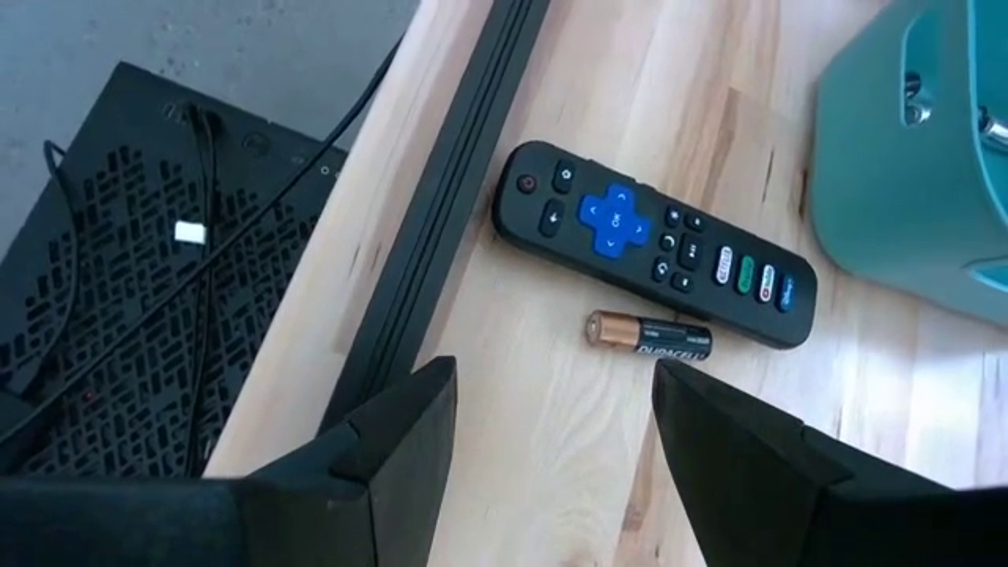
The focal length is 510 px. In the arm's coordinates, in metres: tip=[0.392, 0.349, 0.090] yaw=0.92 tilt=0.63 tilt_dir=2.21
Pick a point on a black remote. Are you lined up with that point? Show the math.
Black remote: at (589, 219)
Where the gripper would land if lowered vertically: (497, 395)
Offset right in the picture ≈ 0.029 m
Offset up in the picture ≈ 0.061 m
Picture right, in the arm's axes = (cos(yaw), sin(yaw)) = (cos(0.92), sin(0.92)) = (0.606, 0.796)
Picture up, in the arm's axes = (-sin(yaw), cos(yaw)) = (-0.796, 0.606)
Move = offset right · picture right + offset up · picture up = 0.029 · (0.606, 0.796) + 0.061 · (-0.796, 0.606) = (-0.031, 0.060) m
Target = tip + move = (0.392, 0.349) + (-0.031, 0.060) = (0.361, 0.409) m
Distance to move = √((-0.031)² + 0.060²) = 0.068 m
Lined up (within 0.02 m)? 0.068 ≥ 0.02, so no
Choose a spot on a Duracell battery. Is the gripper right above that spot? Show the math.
Duracell battery: at (655, 337)
Where the gripper would land if lowered vertically: (497, 395)
Offset right in the picture ≈ 0.058 m
Offset up in the picture ≈ 0.021 m
Picture right, in the arm's axes = (cos(yaw), sin(yaw)) = (cos(0.92), sin(0.92)) = (0.606, 0.796)
Picture up, in the arm's axes = (-sin(yaw), cos(yaw)) = (-0.796, 0.606)
Move = offset right · picture right + offset up · picture up = 0.058 · (0.606, 0.796) + 0.021 · (-0.796, 0.606) = (0.018, 0.059) m
Target = tip + move = (0.392, 0.349) + (0.018, 0.059) = (0.410, 0.408) m
Distance to move = √(0.018² + 0.059²) = 0.062 m
Lined up (within 0.02 m)? 0.062 ≥ 0.02, so no
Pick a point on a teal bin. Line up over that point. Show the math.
Teal bin: at (907, 189)
Where the gripper would land if lowered vertically: (497, 395)
Offset right in the picture ≈ 0.142 m
Offset up in the picture ≈ 0.072 m
Picture right, in the arm's axes = (cos(yaw), sin(yaw)) = (cos(0.92), sin(0.92)) = (0.606, 0.796)
Picture up, in the arm's axes = (-sin(yaw), cos(yaw)) = (-0.796, 0.606)
Move = offset right · picture right + offset up · picture up = 0.142 · (0.606, 0.796) + 0.072 · (-0.796, 0.606) = (0.029, 0.157) m
Target = tip + move = (0.392, 0.349) + (0.029, 0.157) = (0.421, 0.506) m
Distance to move = √(0.029² + 0.157²) = 0.160 m
Lined up before moving (within 0.02 m)? 0.160 ≥ 0.02, so no
